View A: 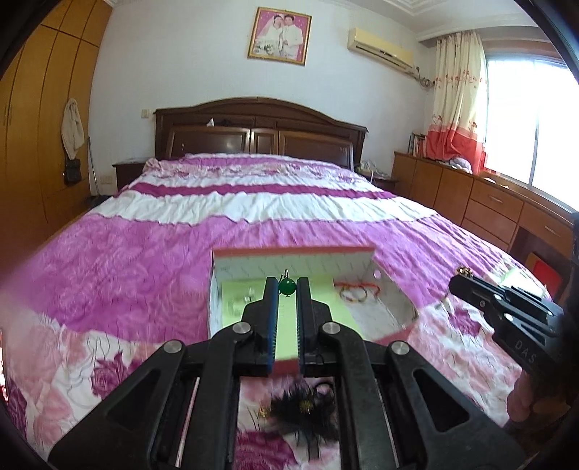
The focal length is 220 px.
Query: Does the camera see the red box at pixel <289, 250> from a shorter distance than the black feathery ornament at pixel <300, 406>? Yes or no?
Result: no
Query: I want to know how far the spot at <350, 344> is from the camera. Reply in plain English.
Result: Approximately 66 millimeters.
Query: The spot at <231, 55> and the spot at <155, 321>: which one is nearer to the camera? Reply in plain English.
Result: It's the spot at <155, 321>.
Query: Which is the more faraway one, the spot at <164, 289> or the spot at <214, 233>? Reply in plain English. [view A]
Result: The spot at <214, 233> is deeper.
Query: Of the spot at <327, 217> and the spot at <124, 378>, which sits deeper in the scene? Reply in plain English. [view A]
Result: The spot at <327, 217> is farther.
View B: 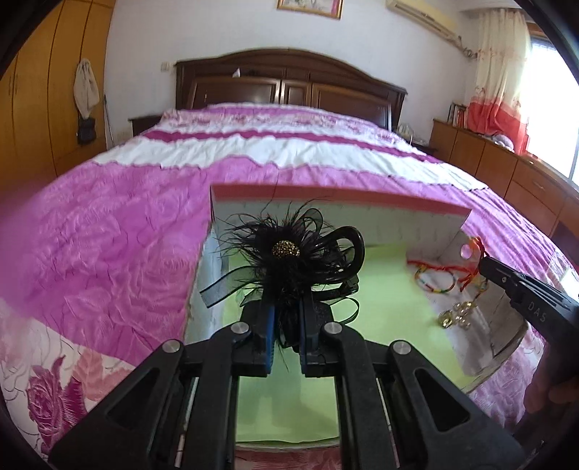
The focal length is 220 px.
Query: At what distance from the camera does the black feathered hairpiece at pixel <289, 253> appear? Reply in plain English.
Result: It's roughly 116 millimeters from the lens.
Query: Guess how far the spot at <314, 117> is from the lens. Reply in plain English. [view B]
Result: 1187 millimeters, roughly.
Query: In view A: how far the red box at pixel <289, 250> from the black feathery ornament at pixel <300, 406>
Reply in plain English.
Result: Best guess: 220 millimeters.
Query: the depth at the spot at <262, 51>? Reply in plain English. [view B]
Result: The spot at <262, 51> sits about 1368 millimeters away.
